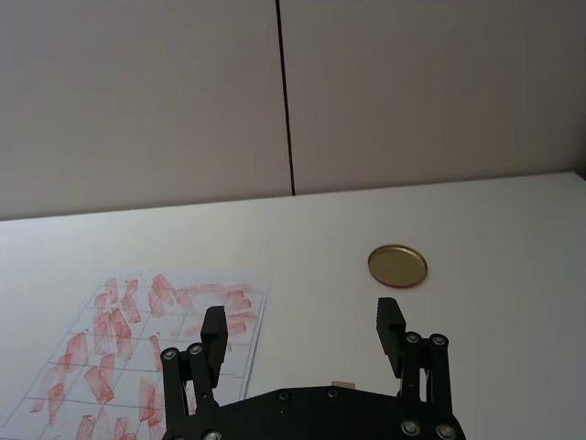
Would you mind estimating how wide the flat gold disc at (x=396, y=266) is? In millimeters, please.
65 mm
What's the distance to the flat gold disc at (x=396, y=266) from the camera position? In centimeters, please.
40.4 cm
